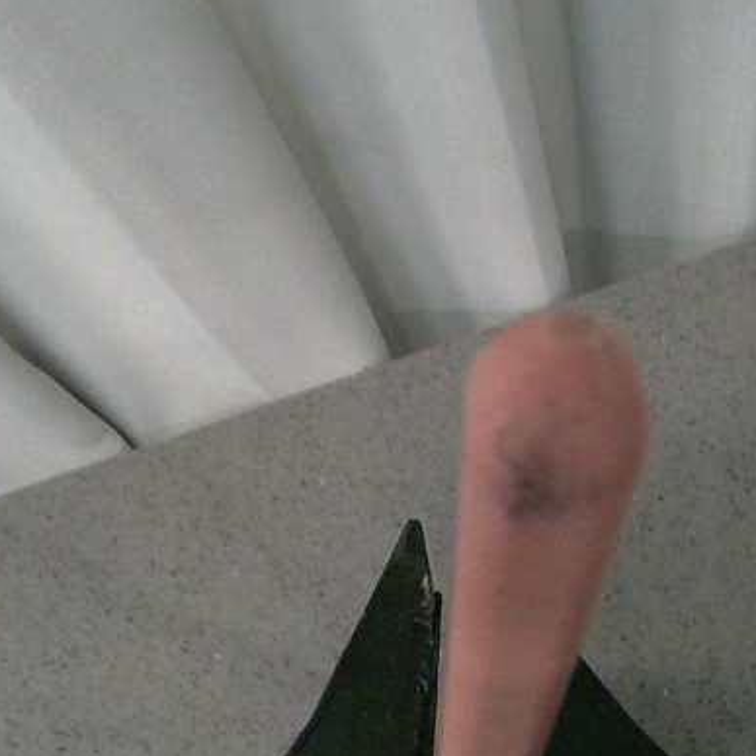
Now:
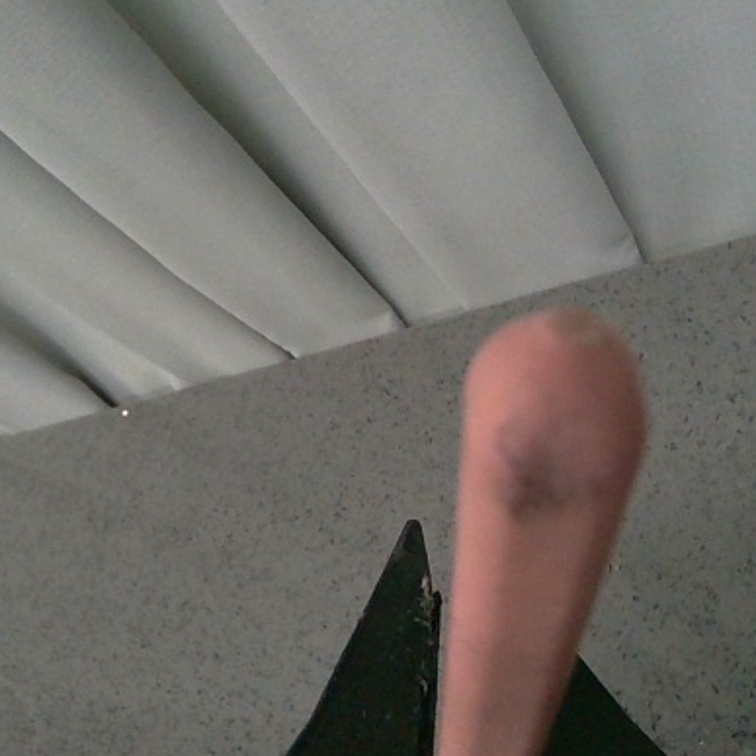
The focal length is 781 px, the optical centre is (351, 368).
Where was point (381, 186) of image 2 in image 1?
out of view
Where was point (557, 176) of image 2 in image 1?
[17, 403]
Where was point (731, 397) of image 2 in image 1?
[169, 571]
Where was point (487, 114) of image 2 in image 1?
out of view
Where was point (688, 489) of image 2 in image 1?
[135, 655]
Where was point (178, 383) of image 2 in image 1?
out of view
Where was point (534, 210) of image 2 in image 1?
[5, 428]
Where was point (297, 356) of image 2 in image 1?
out of view
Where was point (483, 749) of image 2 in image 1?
on the gripper
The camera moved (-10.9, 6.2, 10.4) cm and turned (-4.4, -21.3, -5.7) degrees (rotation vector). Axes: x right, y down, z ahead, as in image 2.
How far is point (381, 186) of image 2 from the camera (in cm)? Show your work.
Match in image 1: out of view, so can't triangulate
Estimated depth ≈ 35.2 cm
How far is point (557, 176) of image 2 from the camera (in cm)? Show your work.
Match in image 1: (17, 403)
Lens distortion: small
With the camera's turn undone = (17, 403) rotated by (4.4, 21.3, 5.7) degrees = (327, 325)
Disparity in x = 327 − 557 = -230 px
Pixels from centre = 327 − 351 = -24 px
Depth = (focal length × move right − pixels from centre × move ahead) / disparity = (781 × (-10.9) − (-24) × 10.4) / (-230) = (-8512.9 − (-249.6)) / (-230) = -8263.3 / (-230) = 35.9 cm
